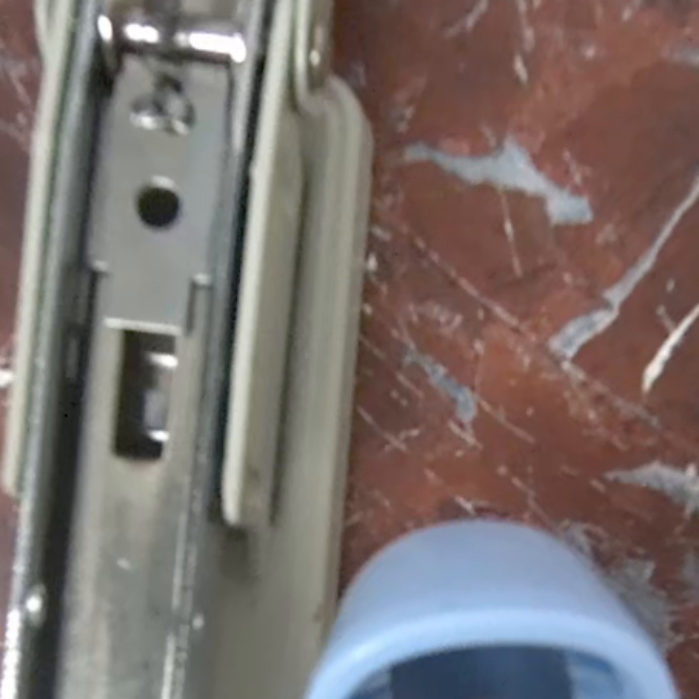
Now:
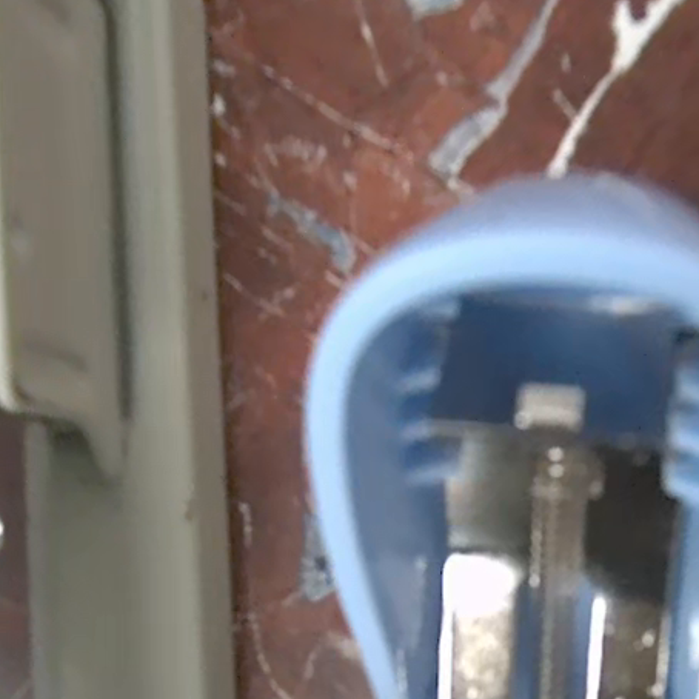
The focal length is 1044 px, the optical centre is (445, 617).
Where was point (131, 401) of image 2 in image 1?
[279, 511]
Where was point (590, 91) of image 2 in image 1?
[687, 312]
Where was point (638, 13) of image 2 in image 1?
out of view
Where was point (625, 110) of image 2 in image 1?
out of view
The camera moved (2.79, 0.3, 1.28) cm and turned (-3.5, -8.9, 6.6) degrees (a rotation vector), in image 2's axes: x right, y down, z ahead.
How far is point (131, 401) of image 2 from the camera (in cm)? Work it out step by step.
In image 1: (279, 511)
Lens distortion: small, but non-square pixels can throw off triangulation
Estimated depth ≈ 9.9 cm
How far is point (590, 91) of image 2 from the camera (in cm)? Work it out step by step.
In image 1: (687, 312)
Lens distortion: small, but non-square pixels can throw off triangulation
Estimated depth ≈ 10.0 cm
